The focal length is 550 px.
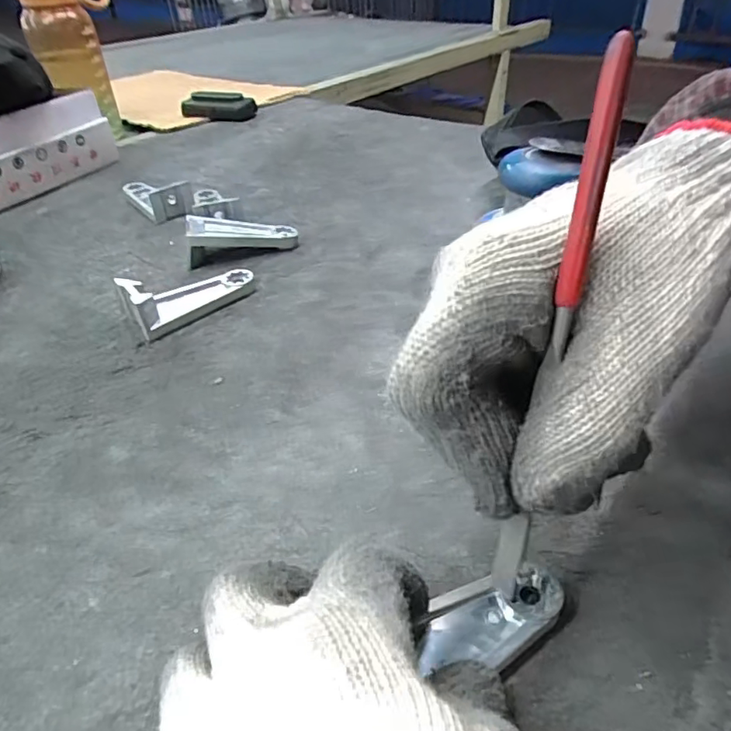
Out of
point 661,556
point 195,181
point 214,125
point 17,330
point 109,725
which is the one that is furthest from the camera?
point 214,125

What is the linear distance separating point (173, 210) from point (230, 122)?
33.1cm

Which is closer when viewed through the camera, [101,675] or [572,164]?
[101,675]

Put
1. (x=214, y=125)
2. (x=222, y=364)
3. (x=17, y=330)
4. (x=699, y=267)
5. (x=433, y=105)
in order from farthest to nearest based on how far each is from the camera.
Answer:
(x=433, y=105) > (x=214, y=125) > (x=17, y=330) > (x=222, y=364) > (x=699, y=267)

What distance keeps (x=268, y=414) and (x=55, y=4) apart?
2.370 ft

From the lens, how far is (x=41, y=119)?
60.1 cm

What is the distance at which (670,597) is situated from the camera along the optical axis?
0.734 feet

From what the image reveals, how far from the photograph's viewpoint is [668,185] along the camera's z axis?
0.566 ft

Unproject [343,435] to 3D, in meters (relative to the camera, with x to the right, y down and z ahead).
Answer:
(-0.012, 0.039, 0.305)

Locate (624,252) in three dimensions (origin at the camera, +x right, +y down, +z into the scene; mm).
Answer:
(74, -32, 159)

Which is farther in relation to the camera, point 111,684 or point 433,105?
point 433,105

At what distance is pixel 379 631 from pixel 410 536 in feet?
0.368

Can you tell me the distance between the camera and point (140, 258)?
0.482 metres

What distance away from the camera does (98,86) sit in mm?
798

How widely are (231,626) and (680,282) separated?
0.164 metres

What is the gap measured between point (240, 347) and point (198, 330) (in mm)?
43

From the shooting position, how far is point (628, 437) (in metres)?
0.150

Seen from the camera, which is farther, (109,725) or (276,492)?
(276,492)

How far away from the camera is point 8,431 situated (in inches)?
12.46

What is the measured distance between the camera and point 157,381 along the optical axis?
35.0 cm

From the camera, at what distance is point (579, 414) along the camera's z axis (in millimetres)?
151

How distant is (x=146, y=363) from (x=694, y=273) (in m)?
0.317

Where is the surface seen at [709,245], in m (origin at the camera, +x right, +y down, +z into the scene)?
(0.102, -0.036, 0.164)
